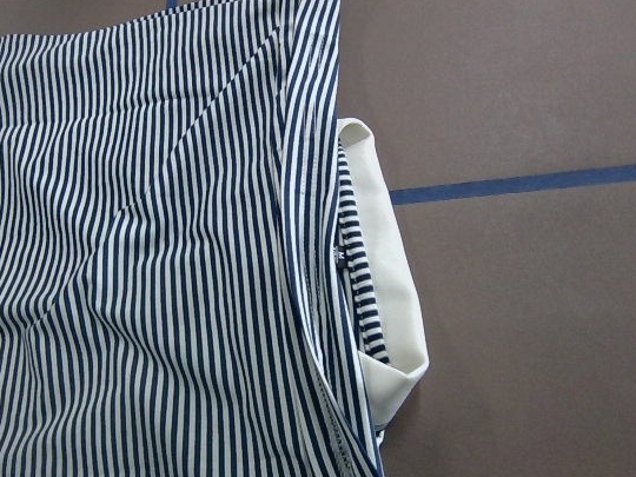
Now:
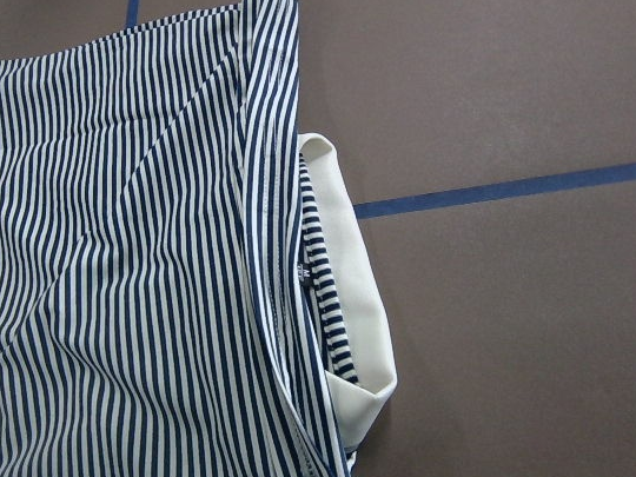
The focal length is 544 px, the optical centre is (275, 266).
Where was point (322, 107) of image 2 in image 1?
[361, 94]
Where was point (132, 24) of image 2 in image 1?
[173, 4]
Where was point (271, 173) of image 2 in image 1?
[310, 156]
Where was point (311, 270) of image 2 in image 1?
[346, 252]
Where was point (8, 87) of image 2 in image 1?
[50, 62]
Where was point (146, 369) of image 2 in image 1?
[180, 341]
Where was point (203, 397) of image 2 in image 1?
[235, 370]
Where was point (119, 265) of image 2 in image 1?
[156, 240]
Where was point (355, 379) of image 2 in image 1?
[386, 360]
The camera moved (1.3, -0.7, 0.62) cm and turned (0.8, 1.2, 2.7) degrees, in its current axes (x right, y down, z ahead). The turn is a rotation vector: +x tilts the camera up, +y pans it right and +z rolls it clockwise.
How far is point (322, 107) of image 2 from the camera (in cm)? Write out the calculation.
Match in image 1: (361, 94)
Lens distortion: small
With the camera's turn undone = (361, 94) rotated by (-0.8, -1.2, -2.7) degrees = (341, 99)
Shift in x = 341 − 322 = 19 px
Pixels from centre = 341 − 275 = 66 px
Depth = (focal length × move right − pixels from centre × move ahead) / shift = (544 × 1.3 − 66 × 0.62) / 19 = (707.2 − 40.92) / 19 = 666.28 / 19 = 35.1 cm
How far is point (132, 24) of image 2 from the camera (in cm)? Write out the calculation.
Match in image 1: (173, 4)
Lens distortion: small
With the camera's turn undone = (173, 4) rotated by (-0.8, -1.2, -2.7) degrees = (150, 18)
Shift in x = 150 − 132 = 18 px
Pixels from centre = 150 − 275 = -125 px
Depth = (focal length × move right − pixels from centre × move ahead) / shift = (544 × 1.3 − (-125) × 0.62) / 18 = (707.2 − (-77.5)) / 18 = 784.7 / 18 = 43.6 cm
